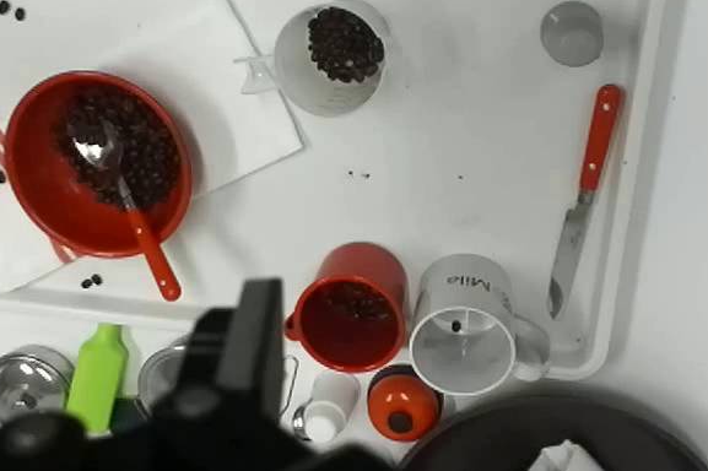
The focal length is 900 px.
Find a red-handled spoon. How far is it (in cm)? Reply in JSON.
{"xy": [147, 244], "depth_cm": 75.9}
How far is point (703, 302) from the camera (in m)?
0.765
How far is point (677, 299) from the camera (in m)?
0.768
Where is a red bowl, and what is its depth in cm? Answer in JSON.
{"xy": [33, 194], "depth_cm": 77.1}
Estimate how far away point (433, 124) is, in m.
0.742
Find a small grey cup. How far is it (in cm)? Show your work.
Location: (572, 34)
Endpoints: (572, 1), (572, 66)
Apparent size = 66 − 1 = 65 px
Actual size ≈ 4.8 cm
Distance from the camera = focal length × actual size ÷ apparent size = 900 × 4.8 ÷ 65 = 66.5 cm
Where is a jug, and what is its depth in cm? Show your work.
Location: (304, 87)
Endpoints: (293, 16), (372, 95)
Apparent size = √((372 − 293)² + (95 − 16)²) = 112 px
Actual size ≈ 8.8 cm
Distance from the camera = focal length × actual size ÷ apparent size = 900 × 8.8 ÷ 112 = 70.7 cm
